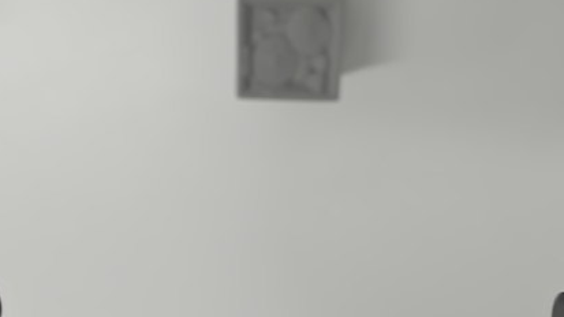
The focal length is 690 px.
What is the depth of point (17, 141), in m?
0.419
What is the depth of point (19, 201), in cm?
42.9
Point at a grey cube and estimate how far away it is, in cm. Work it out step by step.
Location: (290, 23)
Endpoints: (239, 40), (342, 40)
Span in pixels = 342 - 239 = 103 px
Physical span ≈ 5.2 cm
Depth = focal length * physical span / span in pixels = 690 * 5.2 / 103 = 34.8 cm
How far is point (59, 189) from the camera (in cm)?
42.7
